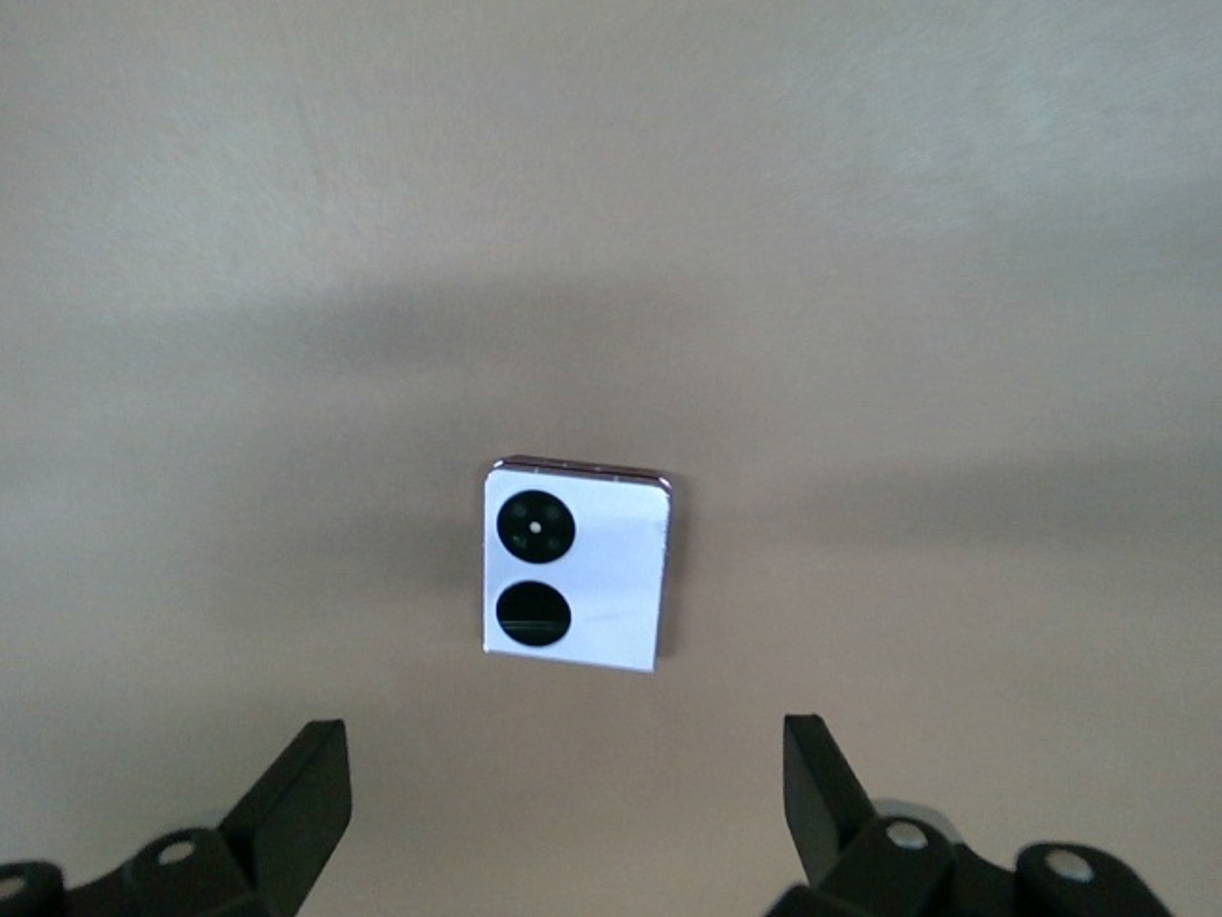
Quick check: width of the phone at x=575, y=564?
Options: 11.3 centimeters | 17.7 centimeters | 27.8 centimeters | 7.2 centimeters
7.2 centimeters
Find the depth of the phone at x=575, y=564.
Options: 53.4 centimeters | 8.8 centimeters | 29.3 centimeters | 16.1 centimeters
29.3 centimeters
